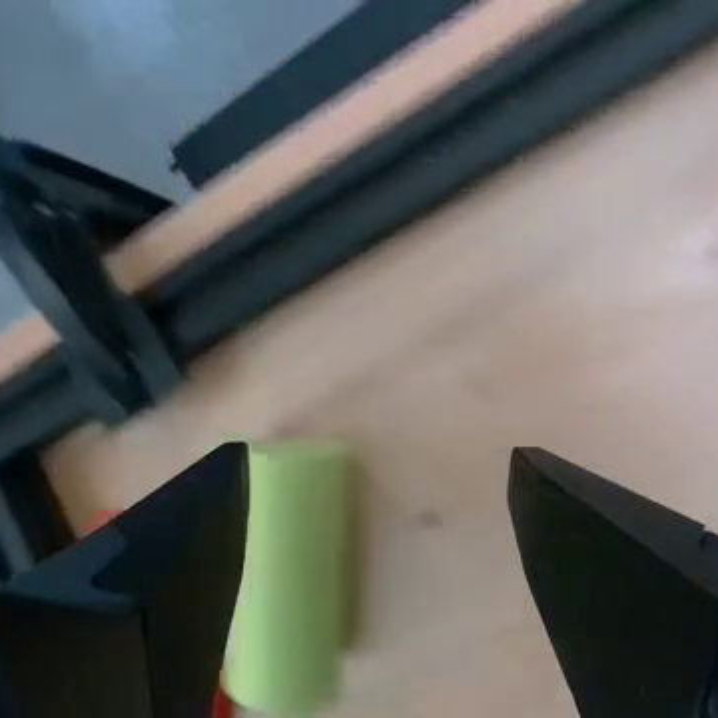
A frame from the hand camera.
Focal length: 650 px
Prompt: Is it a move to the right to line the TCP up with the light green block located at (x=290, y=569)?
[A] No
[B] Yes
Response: [A] No

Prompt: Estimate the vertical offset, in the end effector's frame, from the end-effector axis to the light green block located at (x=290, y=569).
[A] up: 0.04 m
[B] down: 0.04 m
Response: [B] down: 0.04 m

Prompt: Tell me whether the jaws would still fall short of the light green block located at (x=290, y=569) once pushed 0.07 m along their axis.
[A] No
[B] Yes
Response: [A] No

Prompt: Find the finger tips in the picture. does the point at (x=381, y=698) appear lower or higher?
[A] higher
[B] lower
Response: [B] lower

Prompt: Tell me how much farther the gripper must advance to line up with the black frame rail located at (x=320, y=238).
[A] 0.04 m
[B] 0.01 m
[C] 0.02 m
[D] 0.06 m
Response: [D] 0.06 m

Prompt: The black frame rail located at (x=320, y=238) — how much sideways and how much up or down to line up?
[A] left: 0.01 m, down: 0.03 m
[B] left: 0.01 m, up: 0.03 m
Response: [B] left: 0.01 m, up: 0.03 m

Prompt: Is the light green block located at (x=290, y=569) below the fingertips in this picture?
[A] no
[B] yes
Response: [B] yes

